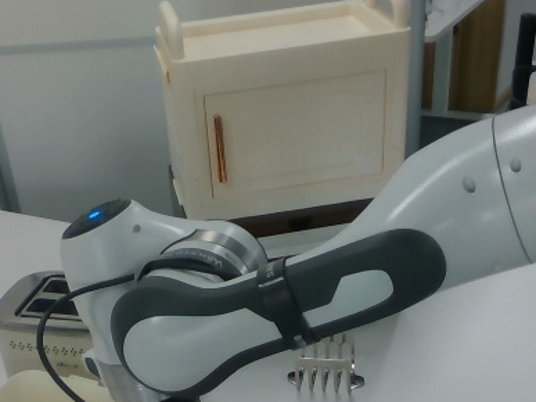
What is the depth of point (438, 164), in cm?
58.7
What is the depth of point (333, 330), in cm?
60.3
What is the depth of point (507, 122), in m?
0.576
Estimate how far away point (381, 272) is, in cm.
57.5
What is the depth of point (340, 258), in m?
0.580
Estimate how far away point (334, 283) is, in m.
0.584
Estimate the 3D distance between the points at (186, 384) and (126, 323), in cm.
6.4
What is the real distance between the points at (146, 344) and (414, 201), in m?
0.217
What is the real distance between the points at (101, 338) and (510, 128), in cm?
38.1
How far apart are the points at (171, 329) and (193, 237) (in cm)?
11.3
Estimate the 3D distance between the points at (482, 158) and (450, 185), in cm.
2.7
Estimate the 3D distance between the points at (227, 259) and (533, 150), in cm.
24.4
